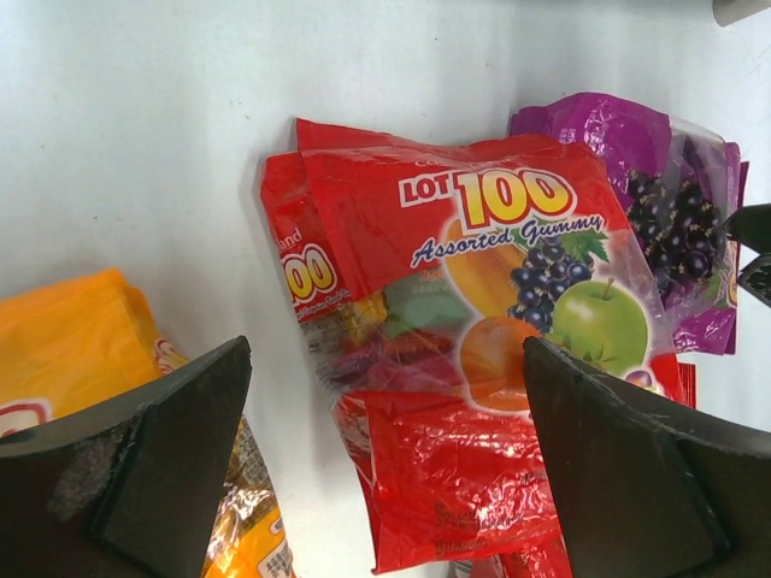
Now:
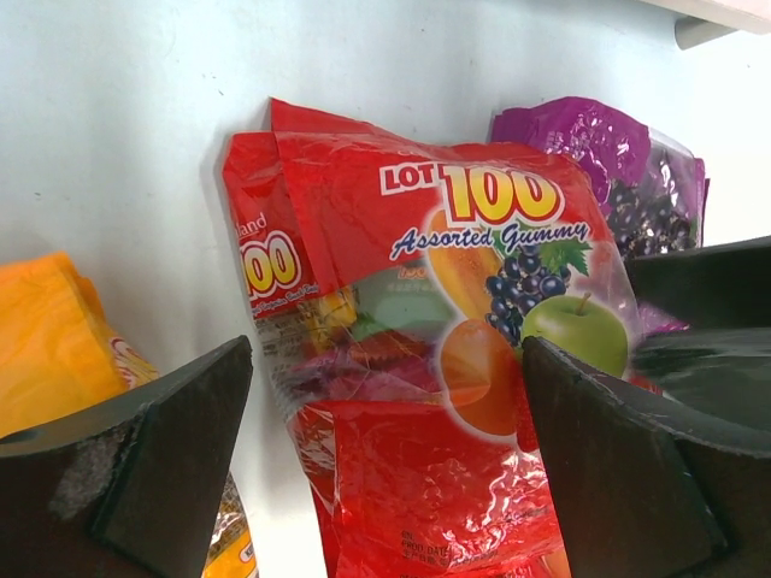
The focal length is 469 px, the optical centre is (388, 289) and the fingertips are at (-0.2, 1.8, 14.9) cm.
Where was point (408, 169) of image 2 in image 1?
[425, 181]
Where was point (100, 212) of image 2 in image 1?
[148, 230]
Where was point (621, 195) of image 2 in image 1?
[642, 186]
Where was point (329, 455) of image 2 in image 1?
[368, 440]
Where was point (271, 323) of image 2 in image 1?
[314, 325]
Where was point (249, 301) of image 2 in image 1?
[293, 307]
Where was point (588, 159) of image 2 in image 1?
[605, 152]
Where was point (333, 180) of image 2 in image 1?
[356, 195]
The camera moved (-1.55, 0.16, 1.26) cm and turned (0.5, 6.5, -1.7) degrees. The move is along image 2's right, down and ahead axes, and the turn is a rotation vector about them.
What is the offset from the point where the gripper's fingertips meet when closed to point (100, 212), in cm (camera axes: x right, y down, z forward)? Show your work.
Match in image 1: (148, 230)
Lens distortion: small
Corrected for the turn = (148, 230) rotated by (-0.5, -6.5, 1.7) degrees = (79, 222)
Shift in x = 79 - 100 = -21 px
Pixels from centre = 79 - 388 = -309 px
Depth = (focal length * move right - pixels from centre * move ahead) / shift = (469 * (-1.55) - (-309) * 1.26) / (-21) = (-726.95 - (-389.34)) / (-21) = -337.61 / (-21) = 16.1 cm
Right of the camera = (x - centre x) * depth / focal length = (100 - 388) * 16.1 / 469 = -9.9 cm
Down from the camera = (y - centre y) * depth / focal length = (212 - 289) * 16.1 / 469 = -2.6 cm
Offset = (right, down, depth) - fingertips = (-9.9, -2.6, 16.1) - (-0.2, 1.8, 14.9) = (-9.7, -4.4, 1.2) cm
Between the fingers? no
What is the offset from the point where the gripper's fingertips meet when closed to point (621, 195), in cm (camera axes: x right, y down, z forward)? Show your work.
Match in image 1: (642, 186)
Lens distortion: small
Corrected for the turn = (642, 186) rotated by (-0.5, -6.5, 1.7) degrees = (579, 202)
Shift in x = 579 - 621 = -42 px
Pixels from centre = 579 - 388 = 191 px
Depth = (focal length * move right - pixels from centre * move ahead) / shift = (469 * (-1.55) - 191 * 1.26) / (-42) = (-726.95 - 240.66) / (-42) = -967.61 / (-42) = 23.0 cm
Right of the camera = (x - centre x) * depth / focal length = (621 - 388) * 23.0 / 469 = 11.4 cm
Down from the camera = (y - centre y) * depth / focal length = (195 - 289) * 23.0 / 469 = -4.6 cm
Offset = (right, down, depth) - fingertips = (11.4, -4.6, 23.0) - (-0.2, 1.8, 14.9) = (11.6, -6.4, 8.1) cm
Between the fingers? no
